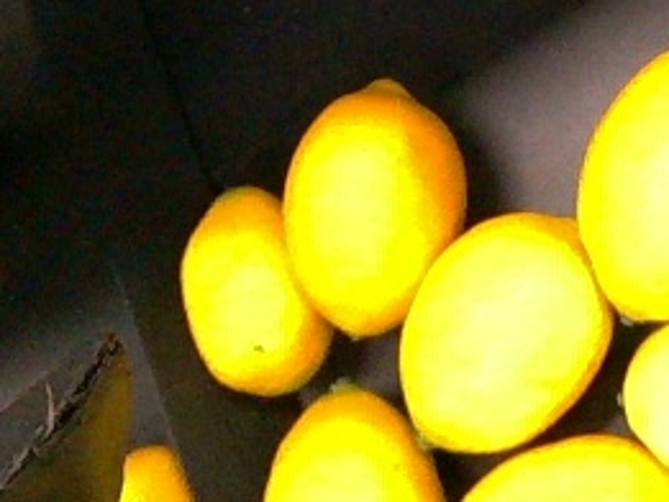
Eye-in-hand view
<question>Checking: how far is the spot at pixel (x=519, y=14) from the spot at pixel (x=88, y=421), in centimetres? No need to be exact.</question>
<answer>31 centimetres.</answer>
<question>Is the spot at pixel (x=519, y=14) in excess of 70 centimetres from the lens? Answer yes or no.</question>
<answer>No.</answer>
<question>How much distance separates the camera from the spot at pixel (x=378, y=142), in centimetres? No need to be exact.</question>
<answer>34 centimetres.</answer>
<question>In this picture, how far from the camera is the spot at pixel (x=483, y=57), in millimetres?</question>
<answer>374 millimetres.</answer>
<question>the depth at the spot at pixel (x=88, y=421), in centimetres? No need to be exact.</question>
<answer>9 centimetres.</answer>
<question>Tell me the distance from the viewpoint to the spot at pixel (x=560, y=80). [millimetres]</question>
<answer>352 millimetres.</answer>
